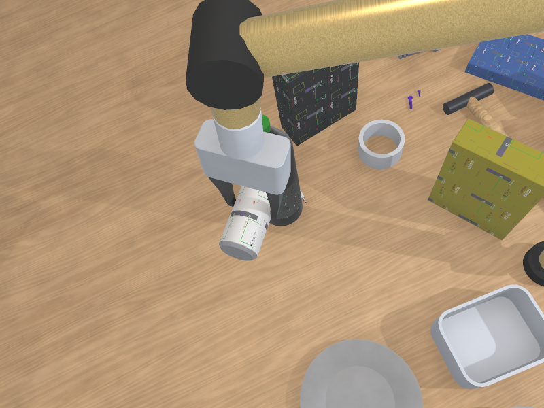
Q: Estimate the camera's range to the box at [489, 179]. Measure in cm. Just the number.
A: 75.5
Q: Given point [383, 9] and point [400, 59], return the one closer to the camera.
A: point [383, 9]
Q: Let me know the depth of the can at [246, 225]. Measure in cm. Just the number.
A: 58.9
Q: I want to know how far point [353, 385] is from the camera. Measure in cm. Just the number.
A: 80.6
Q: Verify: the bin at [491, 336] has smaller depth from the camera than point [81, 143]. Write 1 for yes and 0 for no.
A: 1
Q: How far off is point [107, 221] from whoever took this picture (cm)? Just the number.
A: 101.0
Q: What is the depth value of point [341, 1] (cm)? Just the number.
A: 33.3
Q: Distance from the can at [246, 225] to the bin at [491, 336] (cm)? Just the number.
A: 51.8
